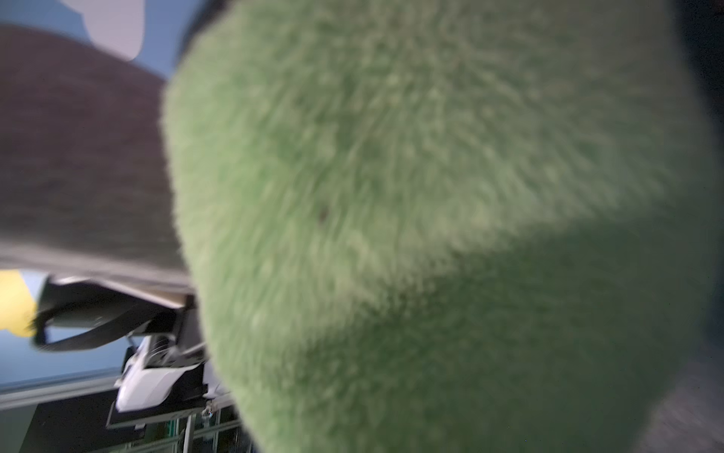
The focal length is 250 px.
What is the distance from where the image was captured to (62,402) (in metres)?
0.62

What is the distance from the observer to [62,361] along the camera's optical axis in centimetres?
62.0

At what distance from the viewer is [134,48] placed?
536 mm

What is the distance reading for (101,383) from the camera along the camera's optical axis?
26.04 inches

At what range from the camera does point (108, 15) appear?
0.51m

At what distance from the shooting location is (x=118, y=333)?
200mm

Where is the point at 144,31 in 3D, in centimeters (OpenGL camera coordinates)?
(-45.8, 37.0, -53.6)

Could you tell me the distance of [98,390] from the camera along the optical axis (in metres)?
0.66

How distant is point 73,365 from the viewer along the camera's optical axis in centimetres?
63.5

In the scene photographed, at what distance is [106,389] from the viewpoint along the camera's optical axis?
666 mm
